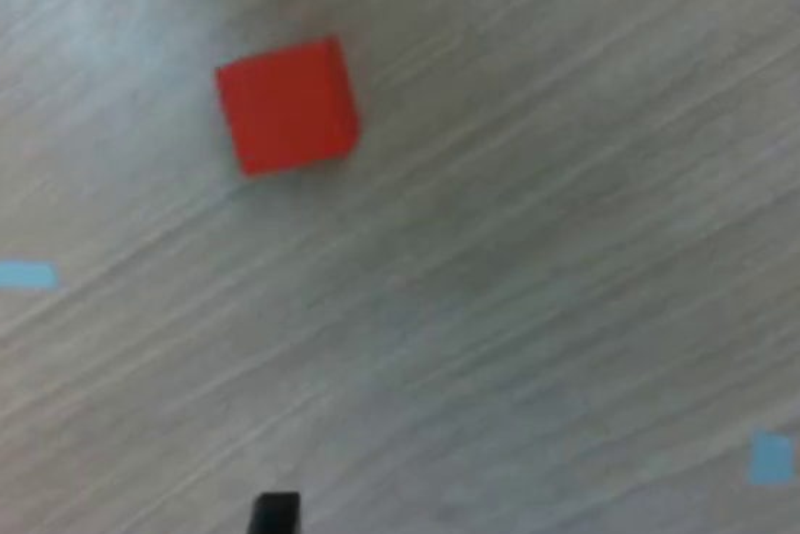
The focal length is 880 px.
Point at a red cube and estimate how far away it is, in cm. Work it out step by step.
Position in the image: (289, 103)
Edges: (275, 51), (304, 165)
Apparent size = sqrt((304 - 275)^2 + (165 - 51)^2) = 118 px
Physical size: about 2.6 cm
Distance = focal length * physical size / apparent size = 880 * 2.6 / 118 = 19.4 cm
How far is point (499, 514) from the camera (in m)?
0.251
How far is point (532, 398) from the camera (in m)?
0.239
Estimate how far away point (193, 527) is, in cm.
26.4
